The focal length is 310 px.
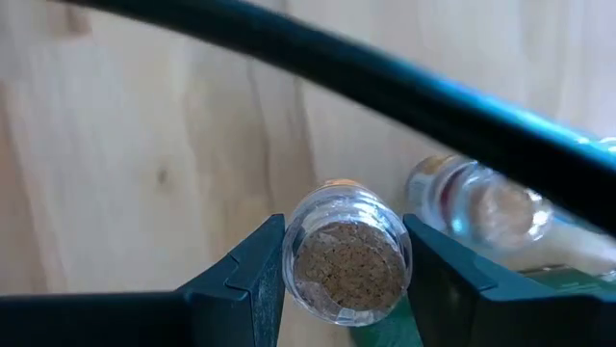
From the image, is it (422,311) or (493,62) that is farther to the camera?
(493,62)

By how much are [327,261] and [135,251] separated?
168 mm

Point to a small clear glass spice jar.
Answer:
(346, 255)

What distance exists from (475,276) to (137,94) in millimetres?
204

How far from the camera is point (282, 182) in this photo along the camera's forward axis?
206mm

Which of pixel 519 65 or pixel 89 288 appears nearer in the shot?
pixel 519 65

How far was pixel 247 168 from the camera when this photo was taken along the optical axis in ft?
0.664

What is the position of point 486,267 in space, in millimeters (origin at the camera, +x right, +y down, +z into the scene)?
(38, 20, 68)

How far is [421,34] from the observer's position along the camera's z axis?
6.37 inches

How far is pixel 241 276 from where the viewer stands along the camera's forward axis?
0.064 m

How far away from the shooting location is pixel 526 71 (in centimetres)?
17.0

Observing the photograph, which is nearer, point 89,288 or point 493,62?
point 493,62

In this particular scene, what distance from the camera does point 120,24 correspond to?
0.613 ft

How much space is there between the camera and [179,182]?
19.8 cm

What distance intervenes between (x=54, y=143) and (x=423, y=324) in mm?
223

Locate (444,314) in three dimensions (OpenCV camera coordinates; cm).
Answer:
(3.0, 3.3, 7.2)

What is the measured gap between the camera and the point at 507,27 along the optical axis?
0.546 feet

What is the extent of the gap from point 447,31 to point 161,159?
0.182m
